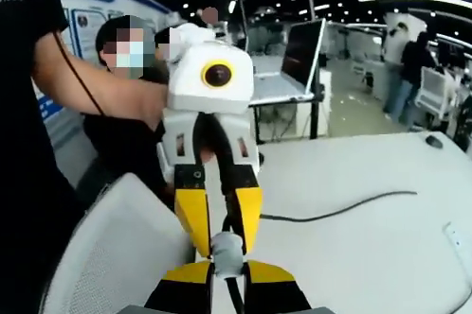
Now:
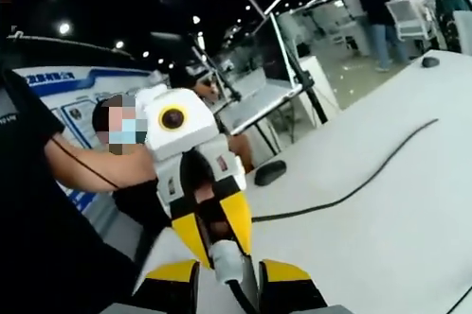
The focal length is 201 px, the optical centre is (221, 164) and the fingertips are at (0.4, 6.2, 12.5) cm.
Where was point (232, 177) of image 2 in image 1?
[251, 167]
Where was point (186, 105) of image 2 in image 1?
[237, 68]
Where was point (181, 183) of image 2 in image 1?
[193, 148]
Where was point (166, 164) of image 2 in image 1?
[178, 116]
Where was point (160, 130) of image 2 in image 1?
[198, 79]
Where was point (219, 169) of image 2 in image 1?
[238, 152]
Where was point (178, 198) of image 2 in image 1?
[188, 164]
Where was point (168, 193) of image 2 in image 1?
[175, 152]
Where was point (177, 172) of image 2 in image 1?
[190, 132]
